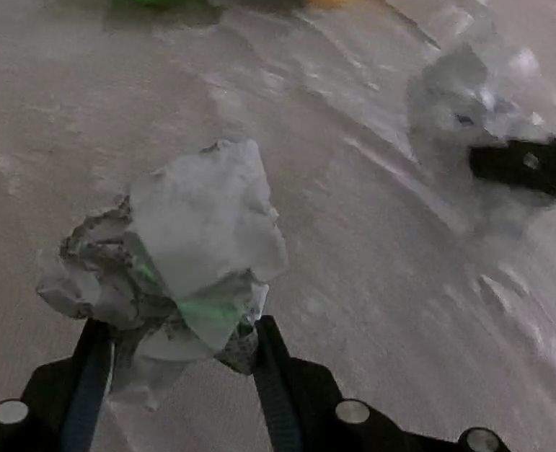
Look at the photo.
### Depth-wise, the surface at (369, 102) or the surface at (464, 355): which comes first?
surface at (464, 355)

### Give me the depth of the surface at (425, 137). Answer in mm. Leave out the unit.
188

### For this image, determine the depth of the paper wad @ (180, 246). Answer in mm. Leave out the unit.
95

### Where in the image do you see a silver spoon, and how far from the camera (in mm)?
silver spoon not found

